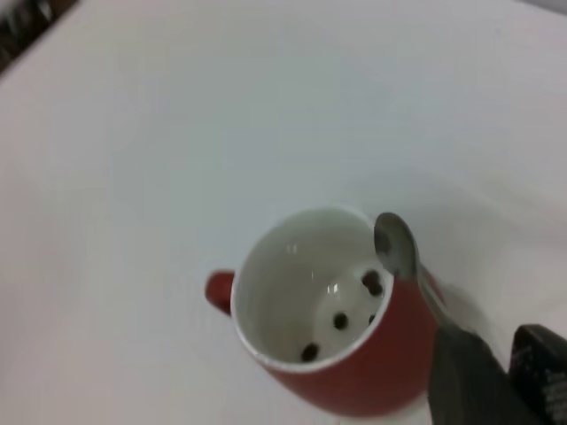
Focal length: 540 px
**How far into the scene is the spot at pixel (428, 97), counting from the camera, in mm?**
Depth: 355 millimeters.

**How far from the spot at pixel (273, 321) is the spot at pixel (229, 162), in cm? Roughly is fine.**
Somewhere around 18 centimeters.

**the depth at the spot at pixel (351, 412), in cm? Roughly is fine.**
About 25 centimeters.

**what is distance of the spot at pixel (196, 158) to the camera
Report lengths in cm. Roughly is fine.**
About 44 centimeters from the camera.

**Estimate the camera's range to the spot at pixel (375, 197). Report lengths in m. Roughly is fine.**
Around 0.34 meters.

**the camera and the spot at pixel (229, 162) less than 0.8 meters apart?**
yes

